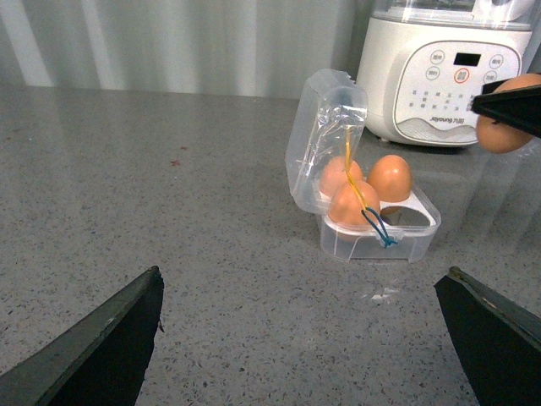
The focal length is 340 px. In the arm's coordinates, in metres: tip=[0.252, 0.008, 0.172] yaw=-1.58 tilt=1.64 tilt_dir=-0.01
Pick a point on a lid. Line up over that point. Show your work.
Lid: pixel (333, 106)
Going straight down, the gripper lands: below the image
Offset right in the image ≈ 0.032 m
Offset up in the image ≈ 0.142 m
Image right, in the arm's axes = (cos(yaw), sin(yaw)) = (cos(-1.58), sin(-1.58)) = (-0.009, -1.000)
Image up, in the arm's axes = (-sin(yaw), cos(yaw)) = (1.000, -0.009)
Move = offset right × image right + offset up × image up = 0.032 × (-0.009, -1.000) + 0.142 × (1.000, -0.009) = (0.142, -0.033) m
New position = tip + move = (0.252, 0.008) + (0.142, -0.033) = (0.394, -0.025) m
Length of the move = √(0.142² + (-0.033)²) = 0.146 m
Lined up already (within 0.02 m)? 0.146 ≥ 0.02, so no
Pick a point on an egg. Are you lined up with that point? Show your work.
Egg: pixel (499, 139)
Going straight down, the gripper lands: below the image
Offset right in the image ≈ 0.148 m
Offset up in the image ≈ 0.143 m
Image right, in the arm's axes = (cos(yaw), sin(yaw)) = (cos(-1.58), sin(-1.58)) = (-0.009, -1.000)
Image up, in the arm's axes = (-sin(yaw), cos(yaw)) = (1.000, -0.009)
Move = offset right × image right + offset up × image up = 0.148 × (-0.009, -1.000) + 0.143 × (1.000, -0.009) = (0.142, -0.149) m
New position = tip + move = (0.252, 0.008) + (0.142, -0.149) = (0.394, -0.141) m
Length of the move = √(0.142² + (-0.149)²) = 0.206 m
Lined up (within 0.02 m)? 0.206 ≥ 0.02, so no
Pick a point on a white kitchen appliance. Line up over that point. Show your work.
White kitchen appliance: pixel (431, 52)
Going straight down, the gripper lands: below the image
Offset right in the image ≈ 0.191 m
Offset up in the image ≈ 0.376 m
Image right, in the arm's axes = (cos(yaw), sin(yaw)) = (cos(-1.58), sin(-1.58)) = (-0.009, -1.000)
Image up, in the arm's axes = (-sin(yaw), cos(yaw)) = (1.000, -0.009)
Move = offset right × image right + offset up × image up = 0.191 × (-0.009, -1.000) + 0.376 × (1.000, -0.009) = (0.374, -0.194) m
New position = tip + move = (0.252, 0.008) + (0.374, -0.194) = (0.626, -0.186) m
Length of the move = √(0.374² + (-0.194)²) = 0.421 m
Lined up already (within 0.02 m)? 0.421 ≥ 0.02, so no
